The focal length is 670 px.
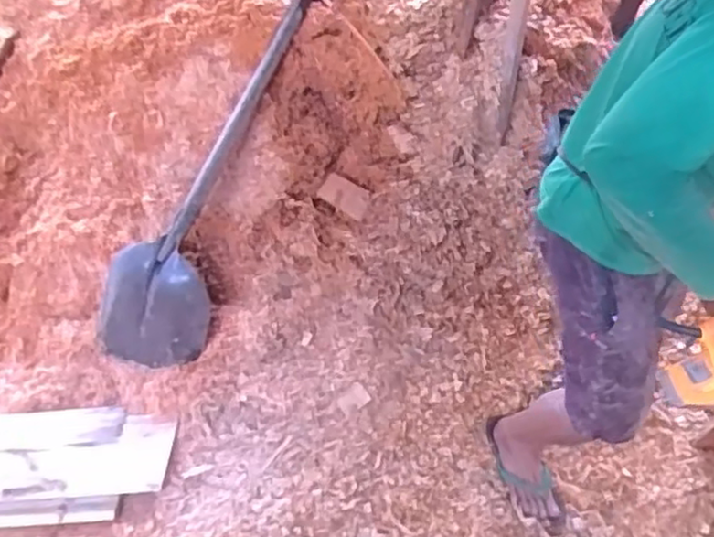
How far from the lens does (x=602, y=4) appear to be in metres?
2.295

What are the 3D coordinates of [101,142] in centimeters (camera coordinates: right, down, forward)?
(-64.1, -33.1, 182.8)

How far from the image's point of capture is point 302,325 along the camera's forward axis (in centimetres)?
171.2

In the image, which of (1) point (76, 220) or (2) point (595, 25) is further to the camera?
(2) point (595, 25)

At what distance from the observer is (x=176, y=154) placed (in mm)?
1734

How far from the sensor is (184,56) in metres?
1.719

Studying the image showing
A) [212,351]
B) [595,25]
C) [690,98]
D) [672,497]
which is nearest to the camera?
[690,98]

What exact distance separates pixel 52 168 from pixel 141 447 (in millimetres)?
760

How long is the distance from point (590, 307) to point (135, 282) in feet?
3.608

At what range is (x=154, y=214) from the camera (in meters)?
1.742

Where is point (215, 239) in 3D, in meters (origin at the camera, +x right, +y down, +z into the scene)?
(-0.338, -0.079, 1.737)

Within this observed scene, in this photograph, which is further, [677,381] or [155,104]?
[155,104]

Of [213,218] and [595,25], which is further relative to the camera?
[595,25]

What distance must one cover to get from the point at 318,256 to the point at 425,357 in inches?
14.24

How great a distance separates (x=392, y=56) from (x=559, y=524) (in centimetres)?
117.2

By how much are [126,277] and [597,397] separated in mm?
1125

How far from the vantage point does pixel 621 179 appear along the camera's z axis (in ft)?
2.474

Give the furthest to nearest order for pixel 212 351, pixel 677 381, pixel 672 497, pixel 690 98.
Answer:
pixel 212 351, pixel 672 497, pixel 677 381, pixel 690 98

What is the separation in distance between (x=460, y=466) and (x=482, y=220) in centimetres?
60.2

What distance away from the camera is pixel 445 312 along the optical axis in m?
1.671

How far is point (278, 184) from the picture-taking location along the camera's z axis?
5.601 ft

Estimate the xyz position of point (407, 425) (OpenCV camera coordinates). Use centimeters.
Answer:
(12.3, 35.6, 158.0)

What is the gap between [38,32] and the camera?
76.35 inches
